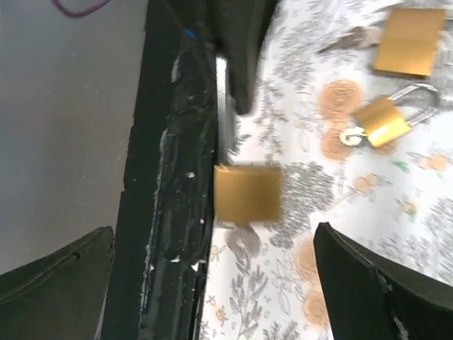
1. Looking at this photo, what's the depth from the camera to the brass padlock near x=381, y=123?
~30.2 centimeters
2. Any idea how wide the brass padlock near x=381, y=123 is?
~3.6 centimeters
